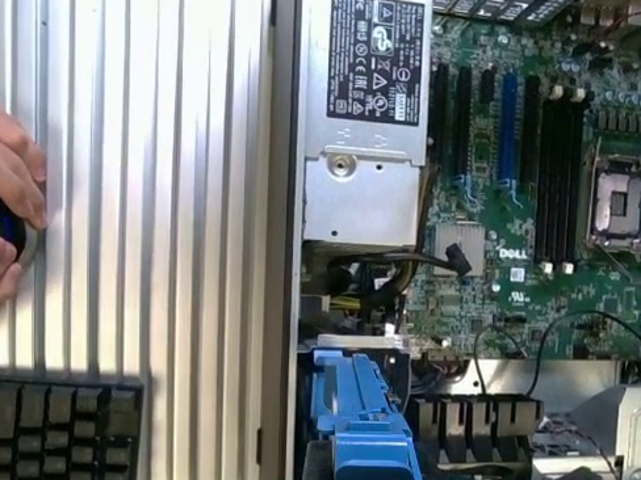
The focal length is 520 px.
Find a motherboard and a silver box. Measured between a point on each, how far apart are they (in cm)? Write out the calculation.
Motherboard: at (566, 122), depth ~ 45.3 cm
Silver box: at (364, 164), depth ~ 27.9 cm
Gap in the image plane ~ 21.1 cm
Depth gap = 45.3 - 27.9 = 17.4 cm
Total distance = sqrt(gap in the image plane**2 + depth gap**2) = sqrt(21.1**2 + 17.4**2) = 27.3 cm
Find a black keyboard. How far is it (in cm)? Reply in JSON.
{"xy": [49, 455], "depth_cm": 38.9}
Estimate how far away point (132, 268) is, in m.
0.425
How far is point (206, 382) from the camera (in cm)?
44.1
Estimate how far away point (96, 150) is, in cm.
41.3
